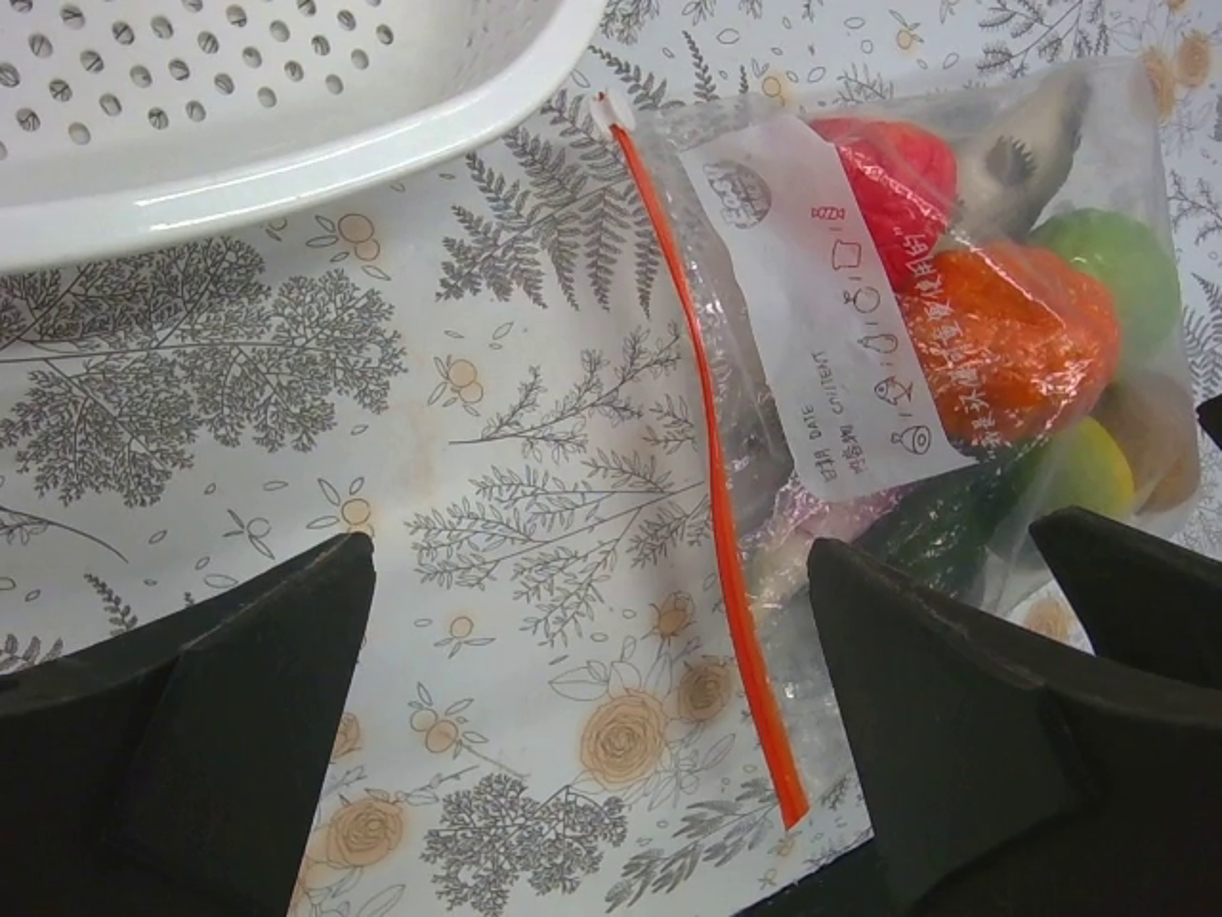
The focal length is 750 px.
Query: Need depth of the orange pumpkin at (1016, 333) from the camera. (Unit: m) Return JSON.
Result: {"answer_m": 0.252}
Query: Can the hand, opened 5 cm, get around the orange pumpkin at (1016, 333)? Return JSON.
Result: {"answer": false}
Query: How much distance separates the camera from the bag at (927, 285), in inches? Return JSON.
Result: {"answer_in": 10.1}
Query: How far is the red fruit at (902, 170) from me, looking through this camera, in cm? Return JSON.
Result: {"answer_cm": 25.2}
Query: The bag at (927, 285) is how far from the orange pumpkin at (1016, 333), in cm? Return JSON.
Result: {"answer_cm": 3.4}
